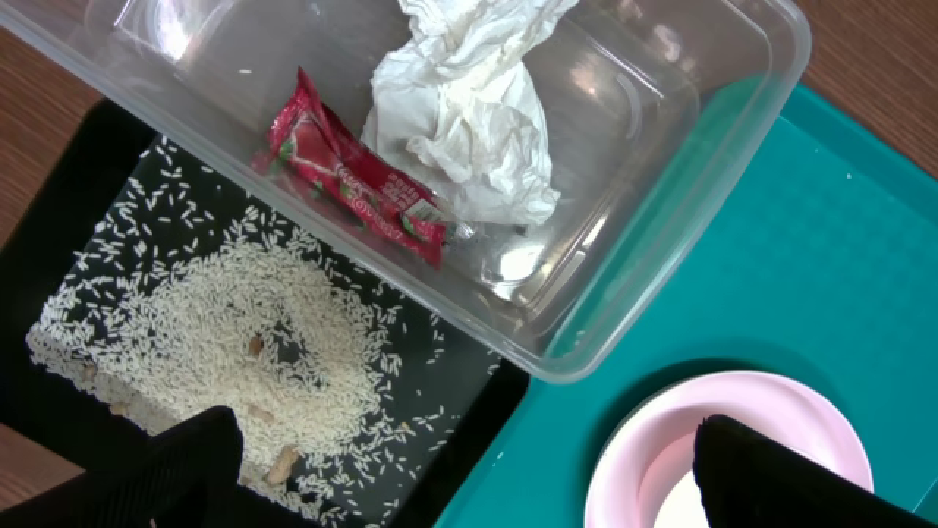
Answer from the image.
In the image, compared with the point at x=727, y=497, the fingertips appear higher.
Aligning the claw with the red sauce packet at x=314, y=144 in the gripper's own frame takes 3.3 in left and 0.7 in up.
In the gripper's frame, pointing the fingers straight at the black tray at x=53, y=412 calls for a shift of 10.0 in left and 5.3 in down.
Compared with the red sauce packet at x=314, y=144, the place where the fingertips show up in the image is lower.
